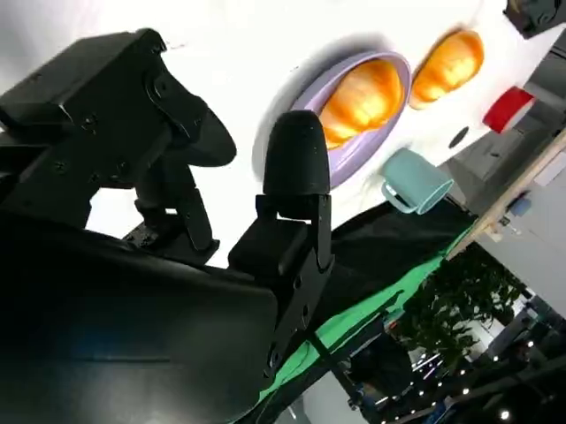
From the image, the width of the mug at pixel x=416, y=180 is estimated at 11.2 cm.
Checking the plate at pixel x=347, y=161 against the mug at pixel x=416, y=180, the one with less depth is the plate.
